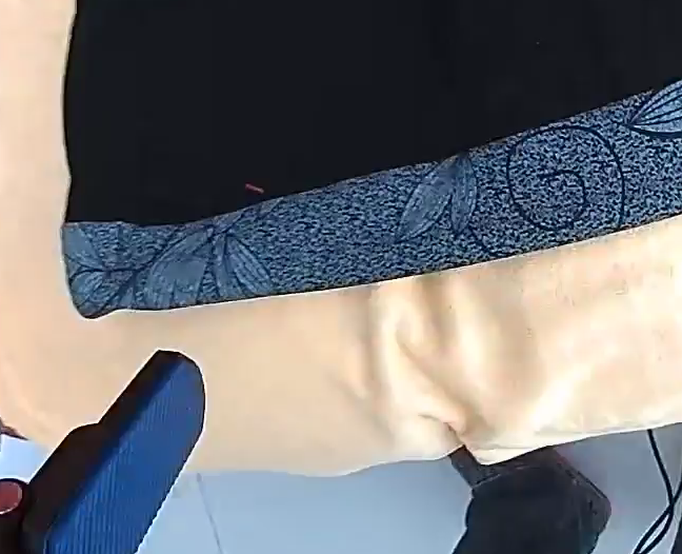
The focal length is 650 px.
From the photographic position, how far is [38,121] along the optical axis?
17.63 inches

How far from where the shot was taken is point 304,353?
35.2 cm

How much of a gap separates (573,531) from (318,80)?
55.4cm

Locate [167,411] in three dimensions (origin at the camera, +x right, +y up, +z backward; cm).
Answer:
(-3.1, -2.4, -11.0)

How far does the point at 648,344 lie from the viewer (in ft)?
0.872

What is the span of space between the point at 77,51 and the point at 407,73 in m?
0.243

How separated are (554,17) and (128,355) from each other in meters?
0.328

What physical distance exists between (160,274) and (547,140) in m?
0.212

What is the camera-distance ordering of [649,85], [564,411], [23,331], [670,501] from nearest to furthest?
[649,85]
[564,411]
[23,331]
[670,501]

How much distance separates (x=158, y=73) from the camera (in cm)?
35.9

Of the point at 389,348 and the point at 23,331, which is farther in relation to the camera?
the point at 23,331

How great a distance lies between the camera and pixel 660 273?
0.828 feet

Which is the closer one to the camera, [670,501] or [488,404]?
[488,404]

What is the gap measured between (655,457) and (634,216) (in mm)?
565

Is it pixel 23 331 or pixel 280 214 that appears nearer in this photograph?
pixel 280 214

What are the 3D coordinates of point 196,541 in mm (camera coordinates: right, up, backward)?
(-264, -460, -1043)

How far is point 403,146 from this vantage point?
0.293 metres

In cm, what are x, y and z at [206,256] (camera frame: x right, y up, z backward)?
(-7.0, 0.9, -33.5)

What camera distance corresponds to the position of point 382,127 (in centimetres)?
29.8

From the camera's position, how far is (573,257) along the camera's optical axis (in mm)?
270

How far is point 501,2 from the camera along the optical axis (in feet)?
0.861

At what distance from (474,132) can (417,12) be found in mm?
67

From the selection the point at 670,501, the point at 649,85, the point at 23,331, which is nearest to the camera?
the point at 649,85
